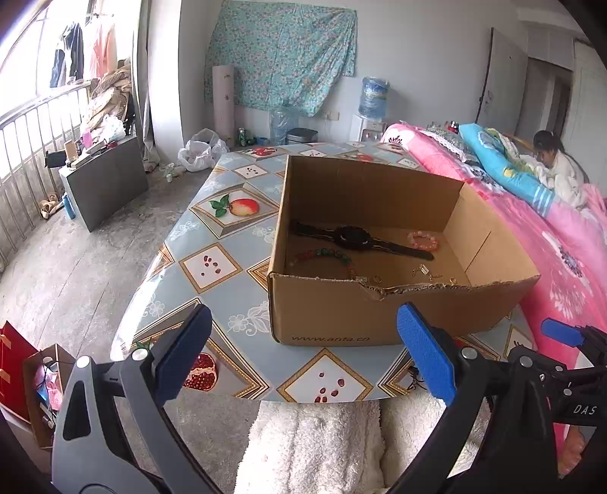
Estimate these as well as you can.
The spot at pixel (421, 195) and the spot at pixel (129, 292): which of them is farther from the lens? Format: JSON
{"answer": "spot at pixel (129, 292)"}
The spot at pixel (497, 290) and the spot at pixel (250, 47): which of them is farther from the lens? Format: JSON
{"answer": "spot at pixel (250, 47)"}
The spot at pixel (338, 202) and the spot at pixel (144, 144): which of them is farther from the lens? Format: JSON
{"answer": "spot at pixel (144, 144)"}
